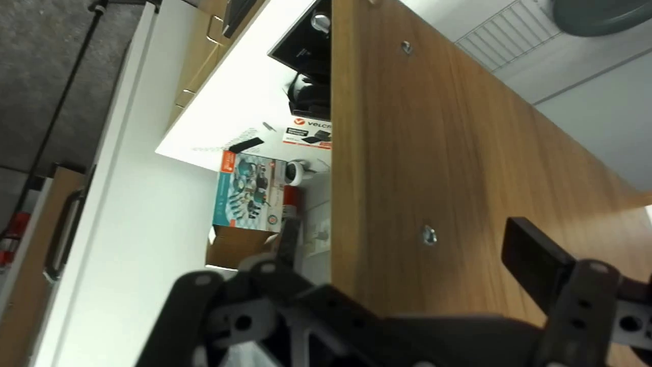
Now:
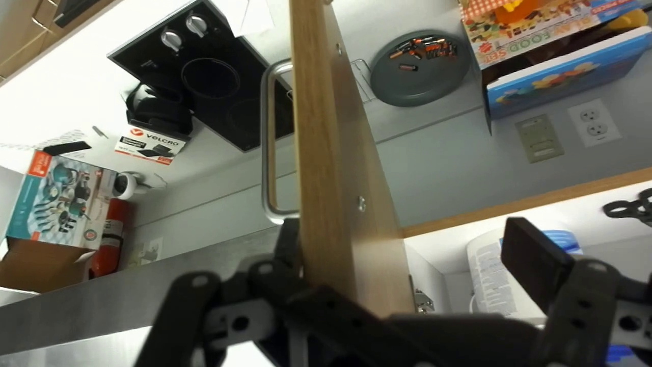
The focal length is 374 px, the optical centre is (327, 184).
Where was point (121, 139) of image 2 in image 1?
[287, 131]
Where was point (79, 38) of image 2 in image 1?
[244, 42]
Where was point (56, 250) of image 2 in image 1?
[248, 233]
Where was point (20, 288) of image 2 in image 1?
[229, 267]
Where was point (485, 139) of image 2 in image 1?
out of view
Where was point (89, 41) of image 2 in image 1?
[251, 43]
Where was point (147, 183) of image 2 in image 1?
[312, 168]
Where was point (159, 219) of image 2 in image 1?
[326, 202]
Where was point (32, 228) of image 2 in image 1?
[230, 216]
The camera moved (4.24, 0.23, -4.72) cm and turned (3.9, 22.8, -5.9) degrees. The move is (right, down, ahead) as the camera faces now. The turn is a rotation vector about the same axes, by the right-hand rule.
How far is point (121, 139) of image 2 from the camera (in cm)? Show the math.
Match in image 1: (287, 131)
Lens distortion: small
Corrected for the turn = (287, 131) rotated by (-3.9, -22.8, 5.9) degrees = (127, 139)
Parallax in x = 127 - 121 = 6 px, too small to triangulate
Depth: about 106.5 cm
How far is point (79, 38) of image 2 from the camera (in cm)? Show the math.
Match in image 1: (244, 42)
Lens distortion: small
Corrected for the turn = (244, 42) rotated by (-3.9, -22.8, 5.9) degrees = (85, 30)
Parallax in y = 30 - 38 = -8 px, too small to triangulate
Depth: about 82.6 cm
